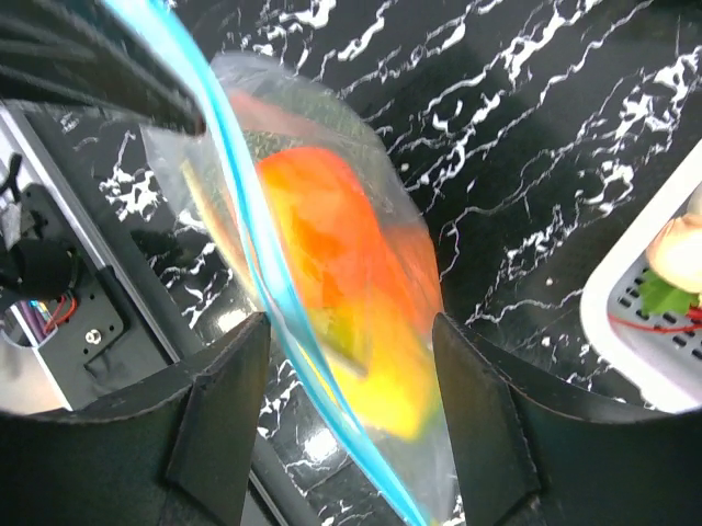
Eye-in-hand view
1. How far does point [94, 310] lie from the point of view of this shot? Answer in centimetres. Tell me briefly.
Maybe 43.9 cm.
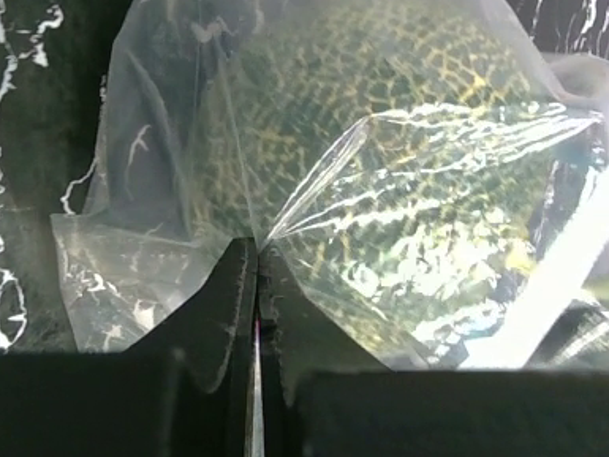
2. How far does point [301, 181] lie from the point of view of this shot? Answer in centimetres. Tell me briefly.
Maybe 15.8 cm.
